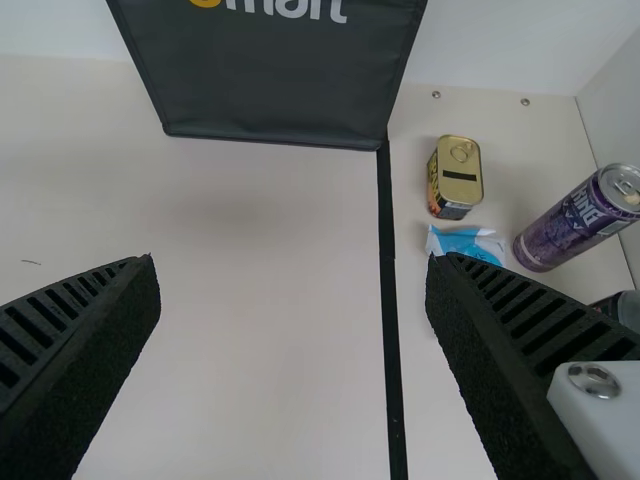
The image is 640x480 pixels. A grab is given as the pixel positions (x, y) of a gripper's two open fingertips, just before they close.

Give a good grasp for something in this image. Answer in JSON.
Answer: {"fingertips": [[417, 169], [483, 176]]}

